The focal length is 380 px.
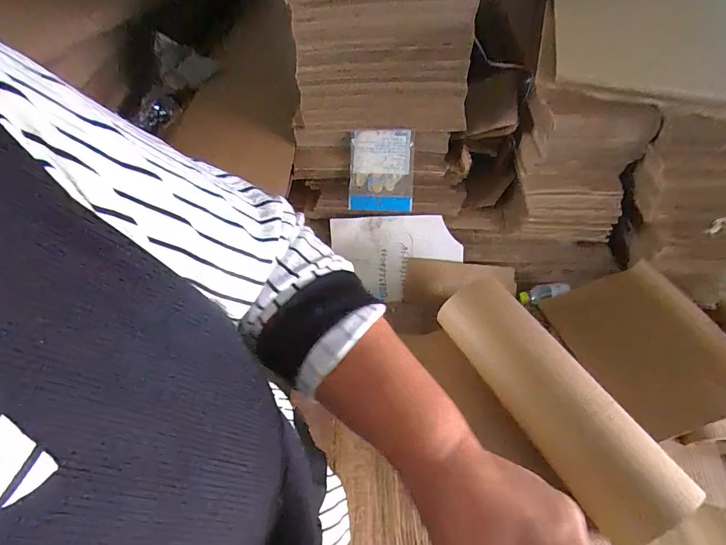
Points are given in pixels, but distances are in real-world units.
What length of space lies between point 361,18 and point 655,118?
535 mm

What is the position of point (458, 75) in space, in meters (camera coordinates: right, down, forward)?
(0.178, -0.370, 0.719)

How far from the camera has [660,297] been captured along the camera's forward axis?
773 millimetres

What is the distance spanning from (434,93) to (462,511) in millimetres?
727

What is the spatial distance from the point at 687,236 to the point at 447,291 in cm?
50.2

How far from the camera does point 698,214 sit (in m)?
0.754

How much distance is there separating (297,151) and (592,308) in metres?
0.738

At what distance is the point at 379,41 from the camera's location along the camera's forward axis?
2.196ft

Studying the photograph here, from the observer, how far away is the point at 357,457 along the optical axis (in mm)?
670

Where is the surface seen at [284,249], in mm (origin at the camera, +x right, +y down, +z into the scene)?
(-57, -17, 277)

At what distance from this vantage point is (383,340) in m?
0.259

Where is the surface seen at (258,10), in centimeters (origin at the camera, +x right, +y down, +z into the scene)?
(-20.4, -51.2, 75.0)

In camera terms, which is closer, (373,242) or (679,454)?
(679,454)

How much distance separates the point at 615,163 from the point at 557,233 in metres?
0.186

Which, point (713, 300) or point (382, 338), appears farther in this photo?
point (713, 300)

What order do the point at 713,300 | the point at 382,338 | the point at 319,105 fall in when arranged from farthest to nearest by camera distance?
the point at 713,300
the point at 319,105
the point at 382,338

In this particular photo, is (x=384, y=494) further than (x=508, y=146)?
No

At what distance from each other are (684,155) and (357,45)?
62.5 cm

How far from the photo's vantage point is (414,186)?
2.913 feet

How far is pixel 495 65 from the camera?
794 millimetres

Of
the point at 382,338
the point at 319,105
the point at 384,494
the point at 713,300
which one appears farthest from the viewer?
the point at 713,300

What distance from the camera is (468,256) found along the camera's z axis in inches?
36.79

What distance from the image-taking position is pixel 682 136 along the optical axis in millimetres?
679
